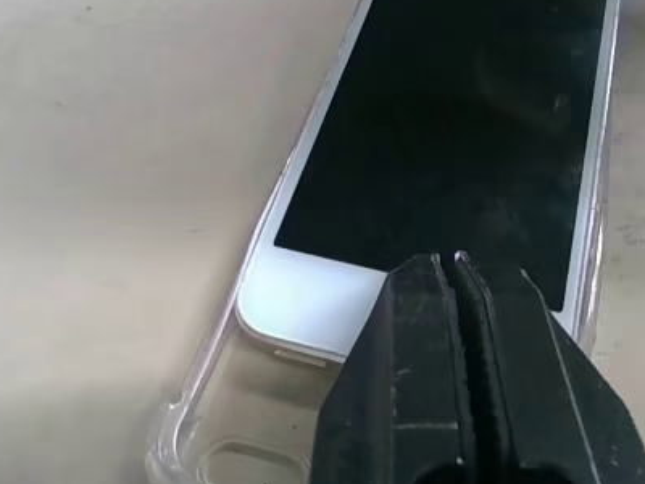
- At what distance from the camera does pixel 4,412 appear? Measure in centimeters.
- approx. 11.1 centimeters
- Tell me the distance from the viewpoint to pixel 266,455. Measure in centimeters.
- approx. 10.0 centimeters
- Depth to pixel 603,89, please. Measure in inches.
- approx. 5.0 inches
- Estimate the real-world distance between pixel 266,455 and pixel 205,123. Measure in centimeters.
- approx. 7.5 centimeters
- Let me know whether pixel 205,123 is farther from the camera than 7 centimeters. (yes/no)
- yes
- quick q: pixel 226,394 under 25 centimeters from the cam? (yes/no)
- yes
